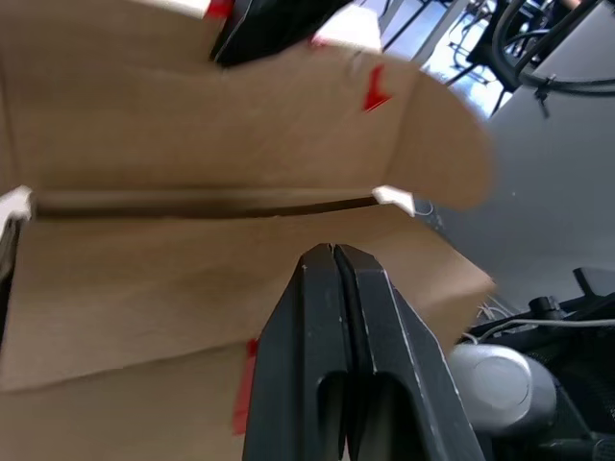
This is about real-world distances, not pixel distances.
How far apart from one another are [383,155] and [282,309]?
13.6 centimetres

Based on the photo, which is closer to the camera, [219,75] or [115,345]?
[115,345]

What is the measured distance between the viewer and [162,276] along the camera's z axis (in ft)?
0.349

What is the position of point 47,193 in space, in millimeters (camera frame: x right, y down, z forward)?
(-88, -13, 128)

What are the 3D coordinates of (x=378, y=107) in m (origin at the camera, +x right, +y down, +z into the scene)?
(0.032, -0.055, 0.167)

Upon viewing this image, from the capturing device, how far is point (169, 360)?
88 millimetres

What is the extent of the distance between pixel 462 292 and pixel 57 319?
4.83 inches

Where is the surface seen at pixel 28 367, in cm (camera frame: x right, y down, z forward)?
(-6.0, 2.9, 8.1)

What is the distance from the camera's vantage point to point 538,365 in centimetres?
37.5

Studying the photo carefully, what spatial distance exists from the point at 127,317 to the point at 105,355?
11 millimetres

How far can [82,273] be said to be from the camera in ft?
0.338

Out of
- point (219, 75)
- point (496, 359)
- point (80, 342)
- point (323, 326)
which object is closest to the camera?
point (323, 326)

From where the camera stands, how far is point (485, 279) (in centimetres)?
14.2

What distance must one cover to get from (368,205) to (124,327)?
0.132 meters

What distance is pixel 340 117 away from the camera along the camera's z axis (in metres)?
0.160

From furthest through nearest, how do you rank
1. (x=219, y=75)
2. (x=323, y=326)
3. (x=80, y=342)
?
(x=219, y=75) → (x=80, y=342) → (x=323, y=326)

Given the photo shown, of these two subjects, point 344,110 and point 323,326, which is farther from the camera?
point 344,110

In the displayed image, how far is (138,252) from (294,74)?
83 millimetres

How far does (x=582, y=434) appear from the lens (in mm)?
322

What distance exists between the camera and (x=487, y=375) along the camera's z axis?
383mm

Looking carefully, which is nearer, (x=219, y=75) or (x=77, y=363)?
(x=77, y=363)

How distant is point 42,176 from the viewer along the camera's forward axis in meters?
0.124

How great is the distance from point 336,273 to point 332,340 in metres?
0.017
